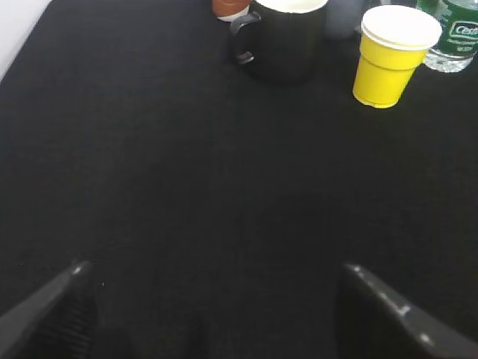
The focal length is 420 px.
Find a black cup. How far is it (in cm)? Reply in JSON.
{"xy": [276, 39], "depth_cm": 45.0}
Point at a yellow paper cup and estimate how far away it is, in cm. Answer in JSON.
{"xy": [401, 33], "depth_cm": 41.5}
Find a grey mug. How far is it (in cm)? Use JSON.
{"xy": [345, 6], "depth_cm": 51.0}
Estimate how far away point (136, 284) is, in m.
0.311
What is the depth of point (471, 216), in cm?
35.5
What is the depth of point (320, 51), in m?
0.530
